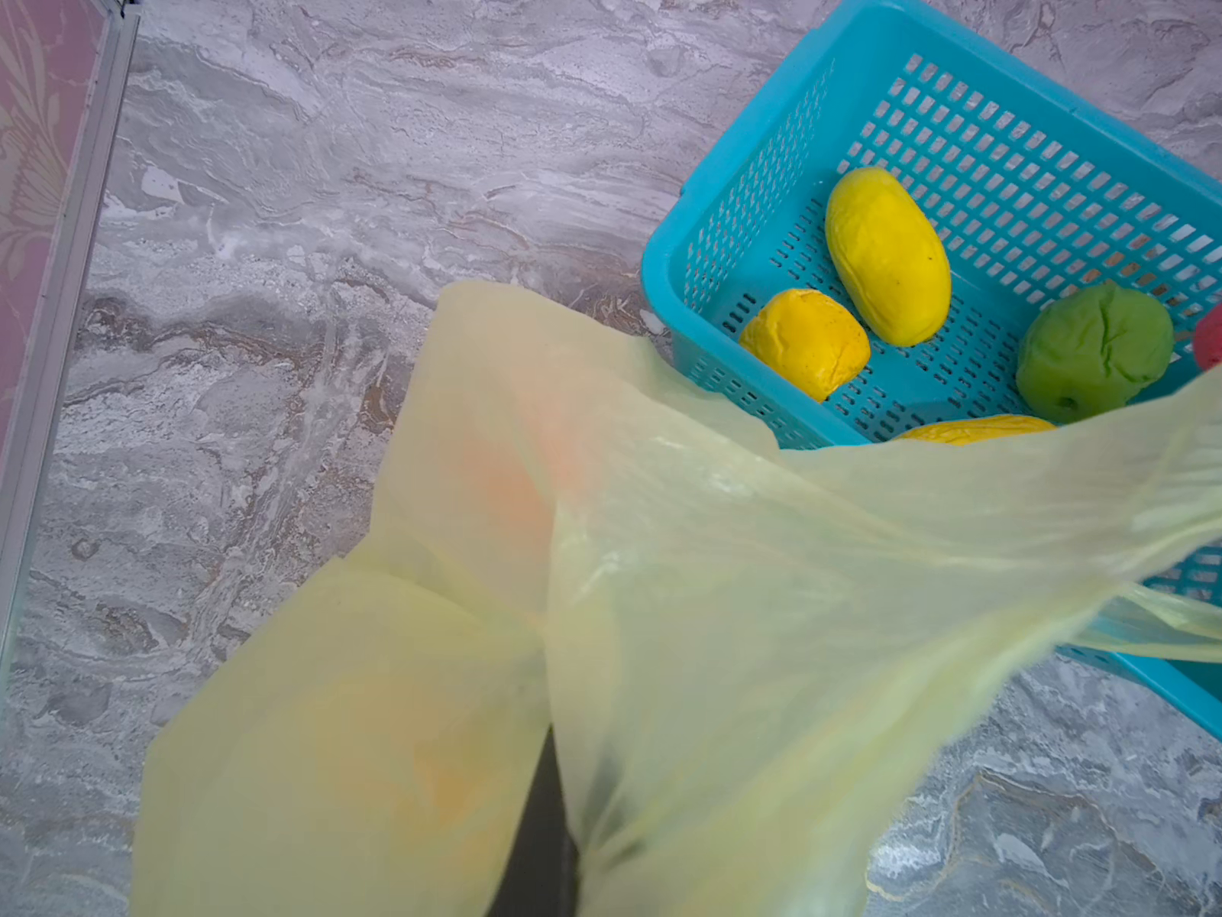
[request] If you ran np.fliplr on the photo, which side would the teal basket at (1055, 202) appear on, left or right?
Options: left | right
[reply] left
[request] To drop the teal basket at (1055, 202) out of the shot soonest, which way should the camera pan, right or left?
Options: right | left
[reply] left
